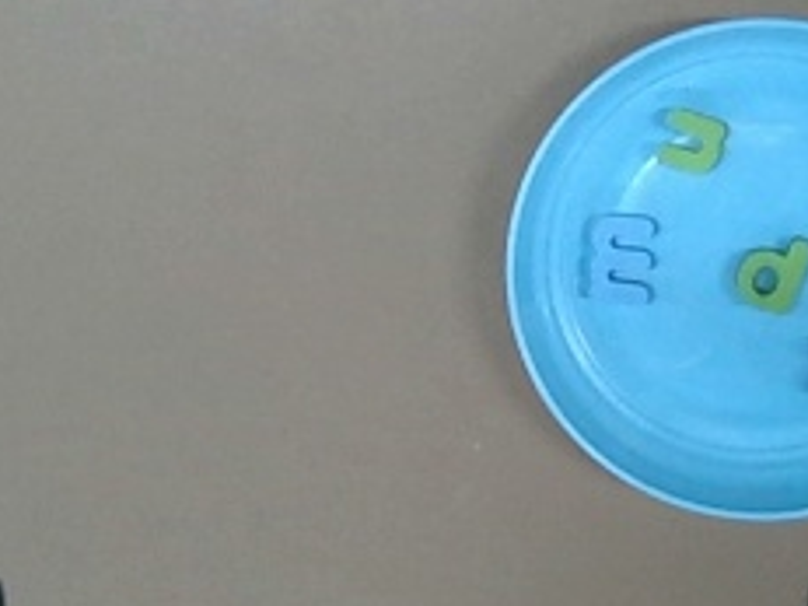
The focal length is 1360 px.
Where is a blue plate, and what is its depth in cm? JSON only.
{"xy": [764, 225], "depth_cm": 55.3}
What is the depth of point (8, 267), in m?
0.59
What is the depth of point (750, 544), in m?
0.57
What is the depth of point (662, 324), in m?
0.56
